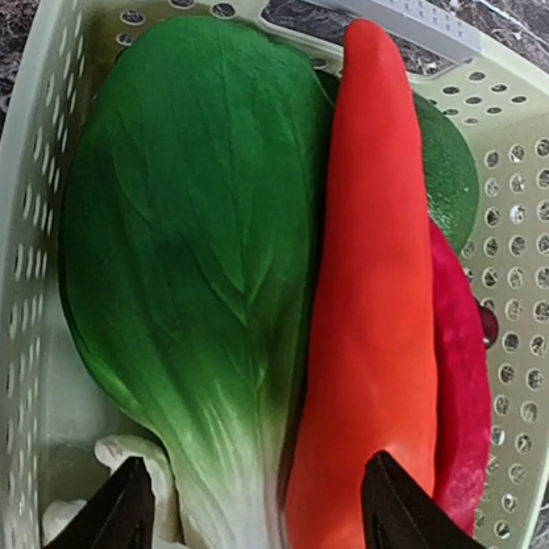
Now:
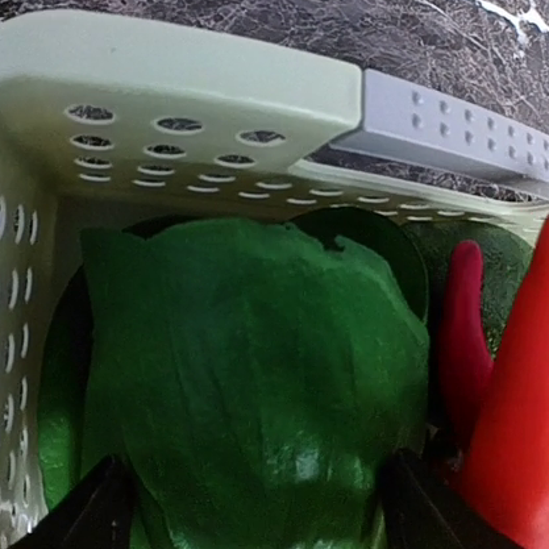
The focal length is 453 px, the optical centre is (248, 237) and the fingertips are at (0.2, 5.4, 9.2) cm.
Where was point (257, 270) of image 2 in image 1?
[230, 44]
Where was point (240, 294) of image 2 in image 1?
[219, 57]
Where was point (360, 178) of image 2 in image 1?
[305, 38]
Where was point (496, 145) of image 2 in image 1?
out of view
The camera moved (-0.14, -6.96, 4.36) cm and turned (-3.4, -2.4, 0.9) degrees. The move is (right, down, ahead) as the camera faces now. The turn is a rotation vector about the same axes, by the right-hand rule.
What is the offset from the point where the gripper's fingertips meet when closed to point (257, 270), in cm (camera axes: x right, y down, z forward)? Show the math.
Same point in image 1: (230, 44)
Lens distortion: too large to triangulate
Depth: about 7.4 cm
Right of the camera = (x - centre x) * depth / focal length = (257 - 248) * 7.4 / 453 = 0.1 cm
Down from the camera = (y - centre y) * depth / focal length = (270 - 237) * 7.4 / 453 = 0.5 cm
Offset = (right, down, depth) - fingertips = (0.1, 0.5, 7.4) - (0.2, 5.4, 9.2) = (-0.1, -4.9, -1.8) cm
Would the fingertips close on that exact spot? no
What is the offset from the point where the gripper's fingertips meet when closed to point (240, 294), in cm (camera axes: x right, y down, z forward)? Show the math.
Same point in image 1: (219, 57)
Lens distortion: small
Corrected for the turn = (219, 57) rotated by (3.4, 2.4, -0.9) degrees = (234, 26)
Disparity in y = 26 - 294 = -268 px
Pixels from centre = 26 - 237 = -211 px
Depth = (focal length * move down - pixels from centre * move ahead) / disparity = (453 * (-6.96) - (-211) * 4.36) / (-268) = (-3152.88 - (-919.96)) / (-268) = -2232.92 / (-268) = 8.3 cm
Right of the camera = (x - centre x) * depth / focal length = (240 - 248) * 8.3 / 453 = -0.1 cm
Down from the camera = (y - centre y) * depth / focal length = (294 - 237) * 8.3 / 453 = 1.0 cm
Offset = (right, down, depth) - fingertips = (-0.1, 1.0, 8.3) - (0.2, 5.4, 9.2) = (-0.3, -4.4, -0.9) cm
Would the fingertips close on that exact spot? no
